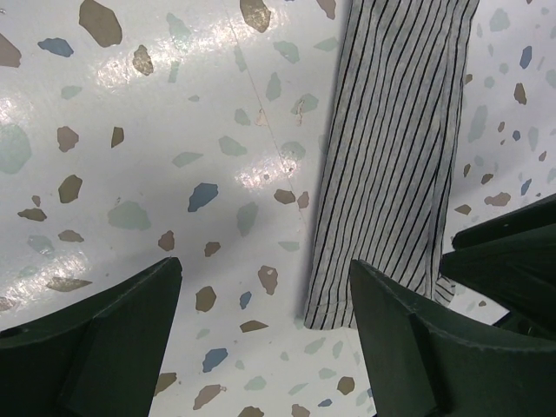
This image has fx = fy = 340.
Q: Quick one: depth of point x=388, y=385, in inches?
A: About 3.8 in.
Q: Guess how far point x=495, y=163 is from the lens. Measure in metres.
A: Roughly 0.263 m from the viewpoint.
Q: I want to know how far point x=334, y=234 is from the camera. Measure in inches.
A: Depth: 8.6 in.
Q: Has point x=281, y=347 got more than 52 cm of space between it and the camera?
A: no
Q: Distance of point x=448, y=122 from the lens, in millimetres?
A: Close to 234 mm.
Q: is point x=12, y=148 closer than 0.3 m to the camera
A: yes
